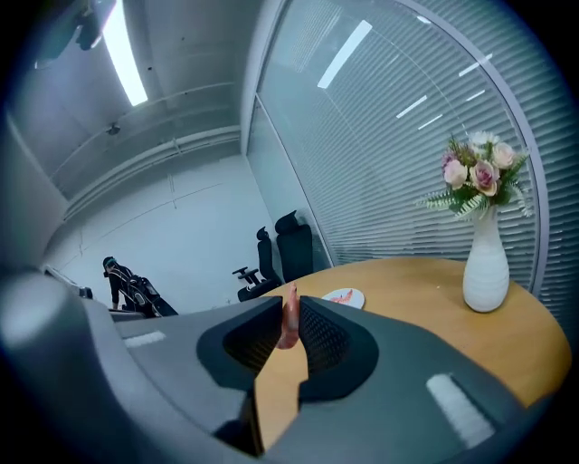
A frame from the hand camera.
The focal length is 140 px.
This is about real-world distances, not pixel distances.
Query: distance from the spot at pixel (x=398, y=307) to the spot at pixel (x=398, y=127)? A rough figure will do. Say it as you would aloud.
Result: Twenty-two inches
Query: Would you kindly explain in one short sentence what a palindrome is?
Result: A palindrome is a word or phrase that reads the same forwards and backwards, such as "level".
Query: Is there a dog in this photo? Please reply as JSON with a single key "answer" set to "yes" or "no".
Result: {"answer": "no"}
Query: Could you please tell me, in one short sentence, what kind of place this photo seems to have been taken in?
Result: It seems to be an indoor office or workroom with blinds behind a glass partition.
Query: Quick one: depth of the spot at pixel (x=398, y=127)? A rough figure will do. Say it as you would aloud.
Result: Thirteen inches
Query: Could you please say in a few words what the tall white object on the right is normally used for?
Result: Holding and displaying flowers.
